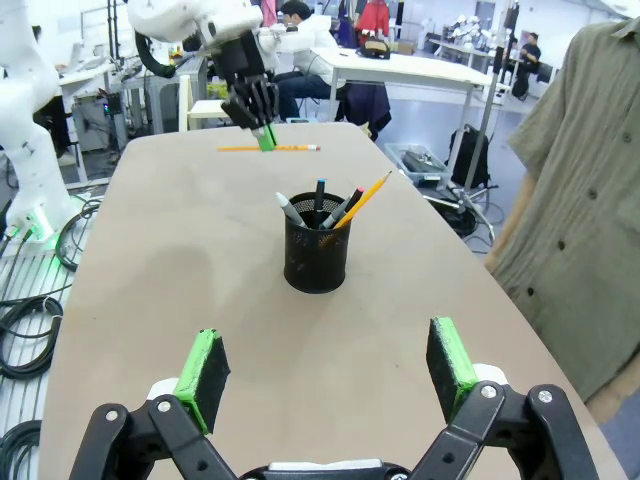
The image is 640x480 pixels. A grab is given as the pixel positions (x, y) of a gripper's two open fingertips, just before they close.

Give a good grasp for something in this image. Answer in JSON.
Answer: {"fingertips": [[281, 237], [303, 214]]}

